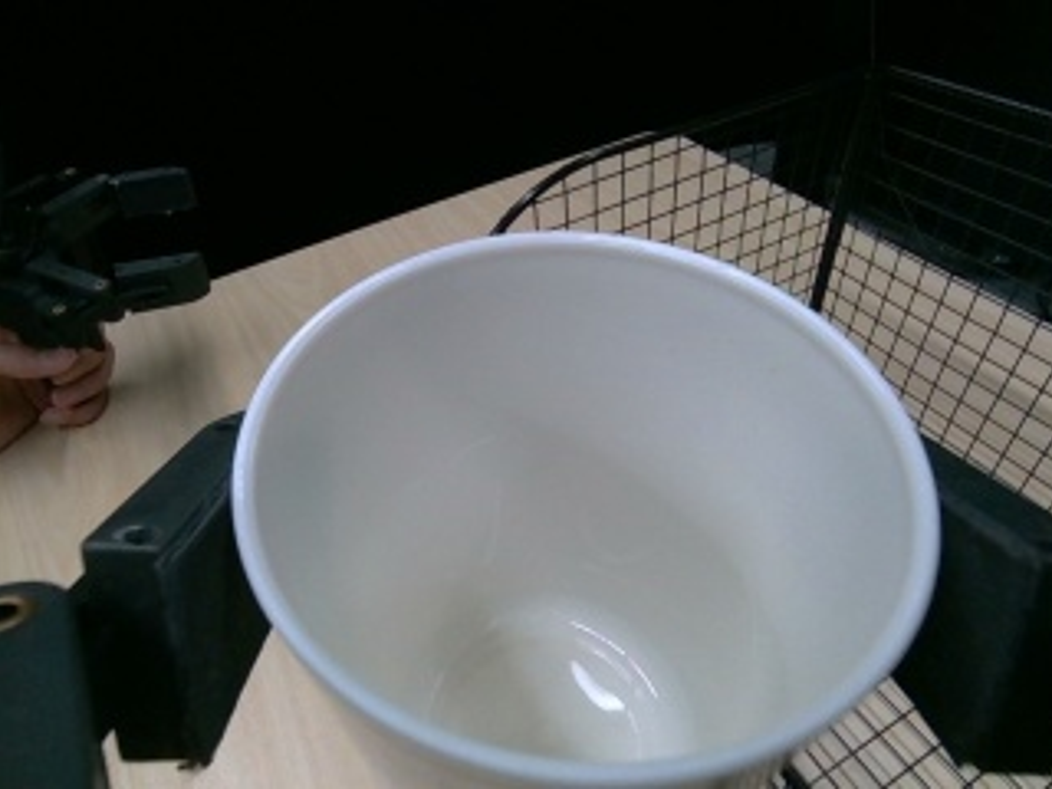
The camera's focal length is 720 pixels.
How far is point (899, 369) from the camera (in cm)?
39.6
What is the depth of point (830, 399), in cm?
7.5
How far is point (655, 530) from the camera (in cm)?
10.4
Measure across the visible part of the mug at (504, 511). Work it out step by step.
Actual span ≈ 6.2 cm
Endpoints: (235, 511), (938, 511)
Apparent span = 938 - 235 = 703 px
